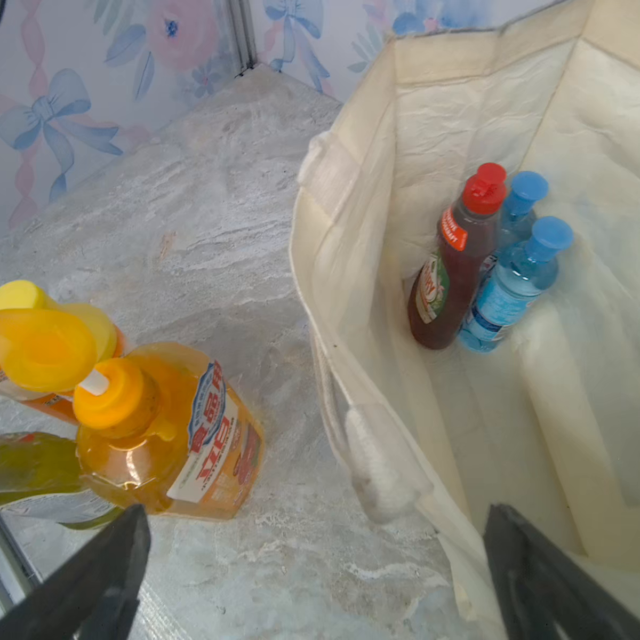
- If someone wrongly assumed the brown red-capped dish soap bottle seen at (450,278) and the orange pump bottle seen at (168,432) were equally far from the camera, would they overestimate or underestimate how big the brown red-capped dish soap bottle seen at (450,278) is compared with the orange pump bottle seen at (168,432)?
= underestimate
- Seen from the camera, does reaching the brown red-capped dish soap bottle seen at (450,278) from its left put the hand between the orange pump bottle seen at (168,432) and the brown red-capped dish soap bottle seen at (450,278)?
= yes
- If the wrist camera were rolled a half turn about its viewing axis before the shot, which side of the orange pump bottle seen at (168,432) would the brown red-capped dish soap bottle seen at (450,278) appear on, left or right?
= left
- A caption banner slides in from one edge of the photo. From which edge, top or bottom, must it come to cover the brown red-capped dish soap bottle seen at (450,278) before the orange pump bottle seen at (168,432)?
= top
